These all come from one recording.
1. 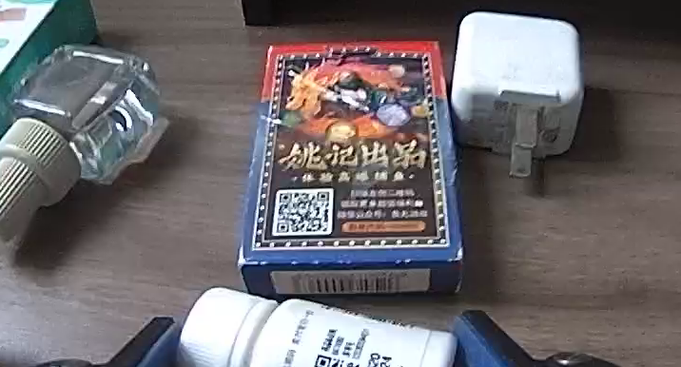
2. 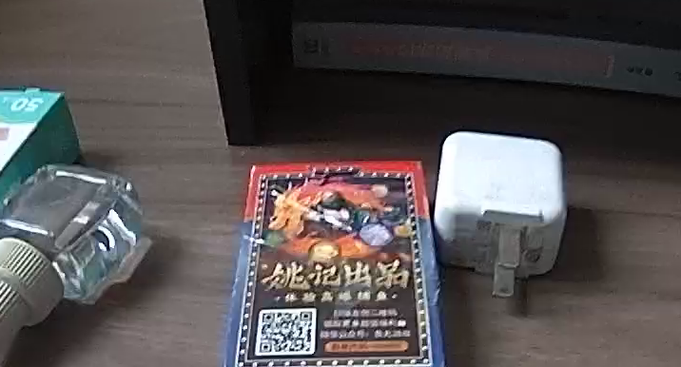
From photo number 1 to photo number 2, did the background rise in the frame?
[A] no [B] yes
A
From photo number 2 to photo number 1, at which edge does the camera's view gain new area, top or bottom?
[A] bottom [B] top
A
